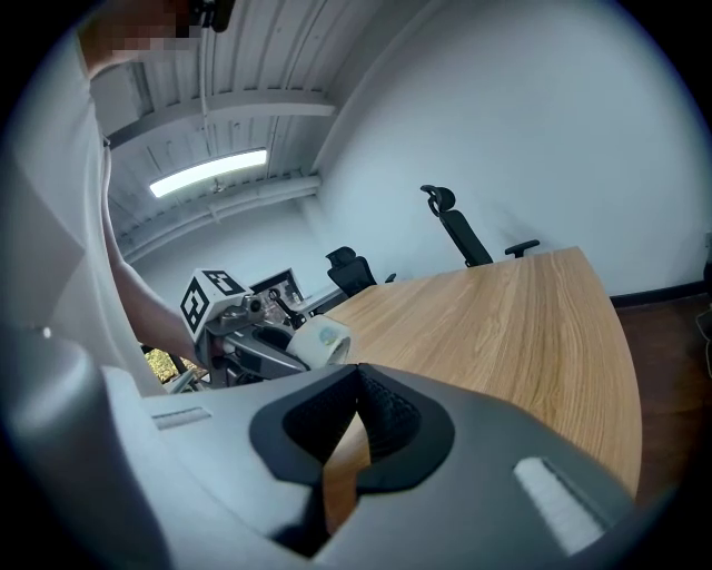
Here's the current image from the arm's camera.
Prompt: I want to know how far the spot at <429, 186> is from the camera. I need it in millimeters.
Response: 747

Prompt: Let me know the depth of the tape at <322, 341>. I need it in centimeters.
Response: 16.4

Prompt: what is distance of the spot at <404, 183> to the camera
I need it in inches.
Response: 56.5

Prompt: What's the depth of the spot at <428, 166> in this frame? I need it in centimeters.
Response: 119.0

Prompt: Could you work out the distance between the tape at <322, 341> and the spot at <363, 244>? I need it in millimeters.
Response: 2188

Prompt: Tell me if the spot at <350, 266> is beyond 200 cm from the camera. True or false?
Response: false

